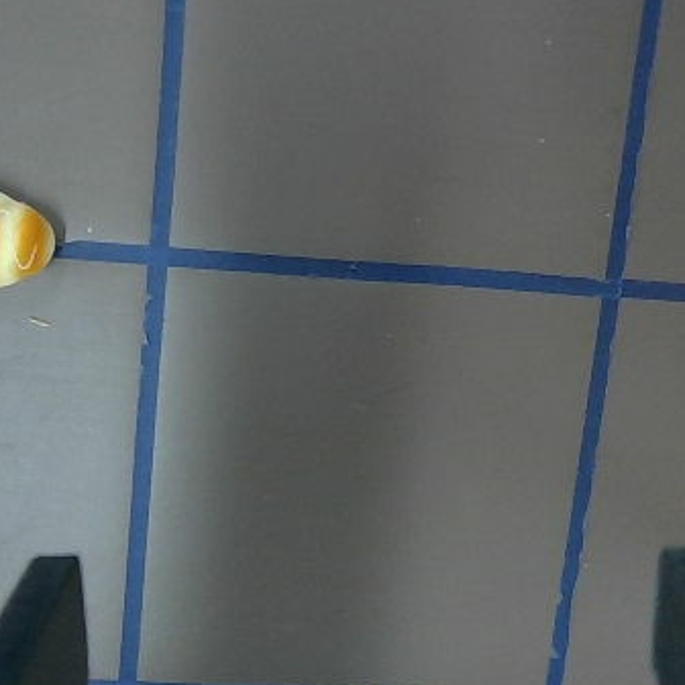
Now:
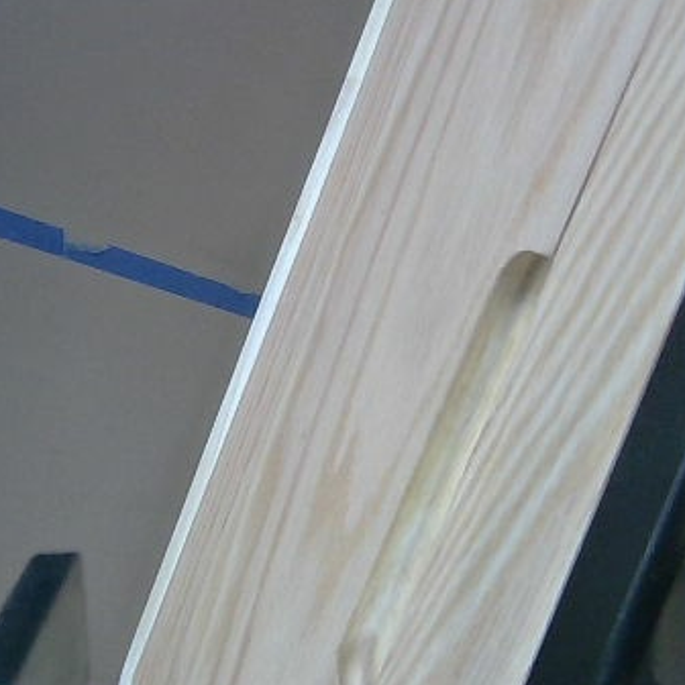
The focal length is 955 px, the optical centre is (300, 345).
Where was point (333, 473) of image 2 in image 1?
out of view
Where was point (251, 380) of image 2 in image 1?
out of view
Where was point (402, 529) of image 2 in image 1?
out of view
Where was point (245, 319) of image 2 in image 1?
out of view
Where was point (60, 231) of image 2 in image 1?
out of view
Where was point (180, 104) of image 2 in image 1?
out of view
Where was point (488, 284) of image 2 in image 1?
out of view
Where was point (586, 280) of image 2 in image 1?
out of view
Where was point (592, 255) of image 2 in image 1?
out of view
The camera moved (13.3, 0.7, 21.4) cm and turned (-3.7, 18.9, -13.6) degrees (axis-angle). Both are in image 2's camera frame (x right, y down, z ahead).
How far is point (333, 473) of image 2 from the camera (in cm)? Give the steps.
Same point in image 1: out of view, so can't triangulate
Depth by eye ≈ 28.5 cm
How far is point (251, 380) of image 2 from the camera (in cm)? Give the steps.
Same point in image 1: out of view, so can't triangulate
Depth by eye ≈ 35.9 cm
